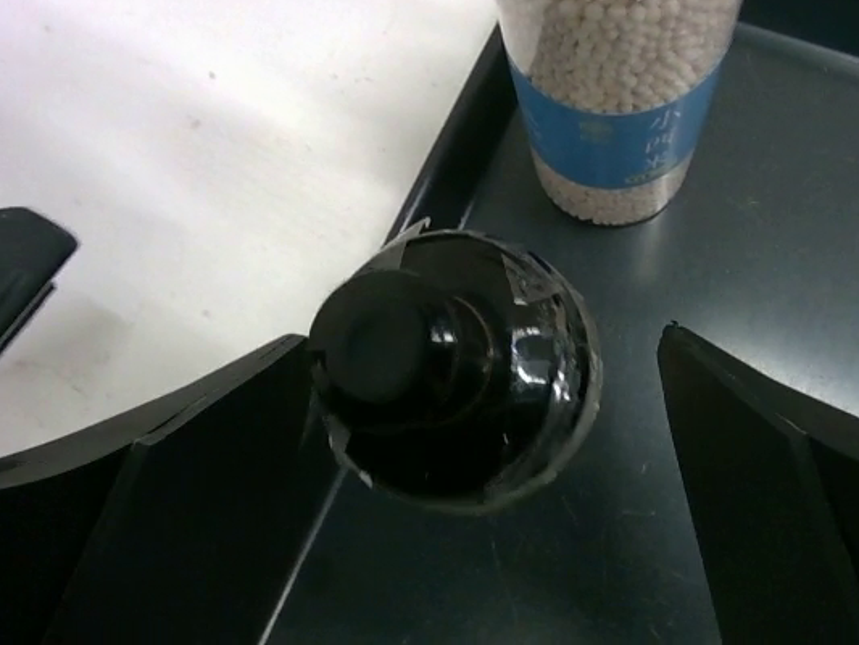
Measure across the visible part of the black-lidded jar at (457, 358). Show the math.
Physical size ≈ 5.4 cm
Opposite edges: (406, 500), (500, 241)
Size in the image = √((500 − 406)² + (500 − 241)²) = 276 px
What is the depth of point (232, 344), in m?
0.25
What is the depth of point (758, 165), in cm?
24.0
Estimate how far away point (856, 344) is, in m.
0.22
